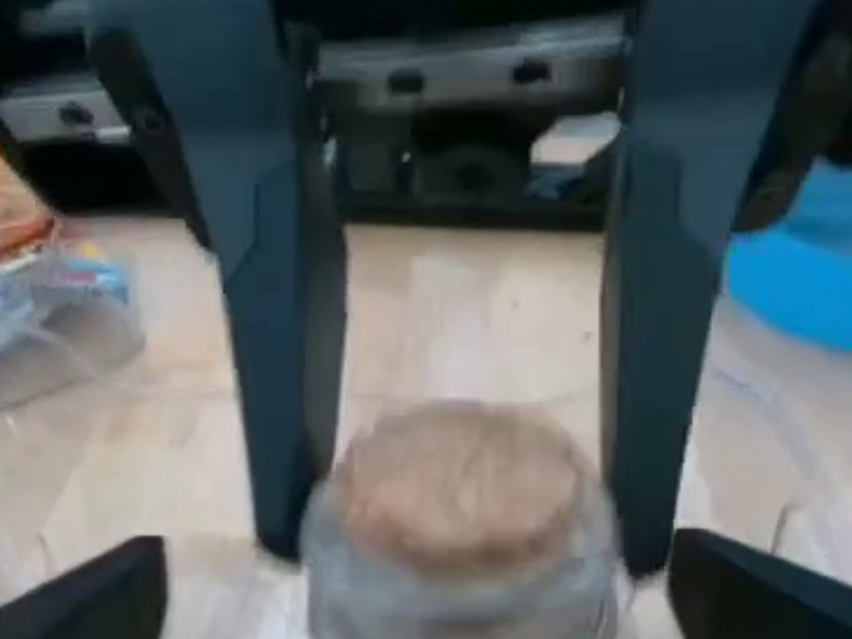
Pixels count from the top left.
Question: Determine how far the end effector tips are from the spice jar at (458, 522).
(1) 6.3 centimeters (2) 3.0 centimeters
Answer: 2

